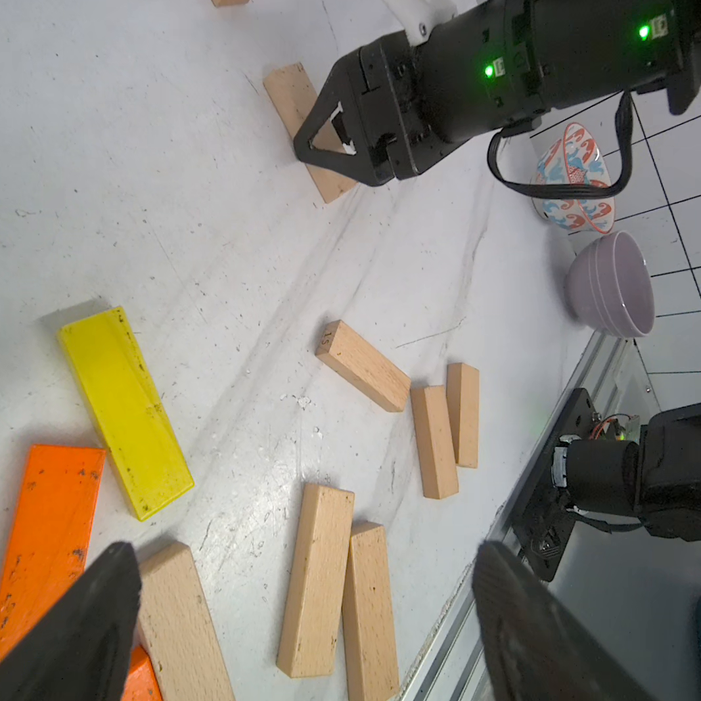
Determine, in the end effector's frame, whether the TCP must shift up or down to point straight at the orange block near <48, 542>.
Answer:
down
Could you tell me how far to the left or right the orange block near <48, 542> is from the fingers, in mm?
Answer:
99 mm left
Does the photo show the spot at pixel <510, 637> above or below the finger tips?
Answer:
below
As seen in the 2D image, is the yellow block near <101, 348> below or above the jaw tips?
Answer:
above
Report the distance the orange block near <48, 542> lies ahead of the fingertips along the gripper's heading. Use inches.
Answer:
2.2 in
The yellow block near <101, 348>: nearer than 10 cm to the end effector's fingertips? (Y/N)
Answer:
N
